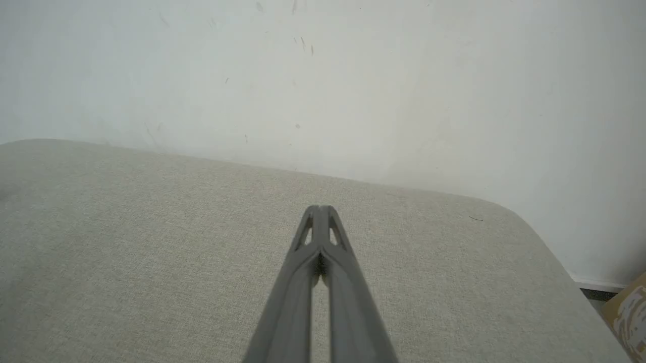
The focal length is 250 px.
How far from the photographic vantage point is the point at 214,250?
0.897 feet

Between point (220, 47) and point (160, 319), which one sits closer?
point (160, 319)

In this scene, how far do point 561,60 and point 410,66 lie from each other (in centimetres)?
25.0

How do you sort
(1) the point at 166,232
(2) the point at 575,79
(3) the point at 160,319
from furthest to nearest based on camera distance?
(2) the point at 575,79 > (1) the point at 166,232 > (3) the point at 160,319

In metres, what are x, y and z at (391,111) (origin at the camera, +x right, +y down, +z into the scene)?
(0.141, -0.139, 0.494)

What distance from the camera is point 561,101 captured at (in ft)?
1.409

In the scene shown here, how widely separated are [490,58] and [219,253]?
51.6 cm

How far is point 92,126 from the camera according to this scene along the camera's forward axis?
0.650 metres

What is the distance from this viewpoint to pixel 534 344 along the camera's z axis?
0.222m

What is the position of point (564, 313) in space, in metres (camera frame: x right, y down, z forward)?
(0.268, 0.144, 0.257)

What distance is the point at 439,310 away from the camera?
9.53 inches

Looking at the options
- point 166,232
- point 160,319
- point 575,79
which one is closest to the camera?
point 160,319

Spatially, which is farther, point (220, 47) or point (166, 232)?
point (220, 47)

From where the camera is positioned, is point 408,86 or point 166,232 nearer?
point 166,232

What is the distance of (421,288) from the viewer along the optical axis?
0.262 m

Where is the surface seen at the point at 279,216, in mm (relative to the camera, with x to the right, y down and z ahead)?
(-54, 47, 332)

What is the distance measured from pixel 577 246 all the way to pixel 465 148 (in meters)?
0.425

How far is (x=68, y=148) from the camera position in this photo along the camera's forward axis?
1.570ft

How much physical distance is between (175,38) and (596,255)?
3.662 feet

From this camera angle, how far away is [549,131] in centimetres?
46.1

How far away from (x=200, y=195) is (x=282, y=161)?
0.267 m

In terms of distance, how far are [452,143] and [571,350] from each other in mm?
376

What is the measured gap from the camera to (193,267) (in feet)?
0.829
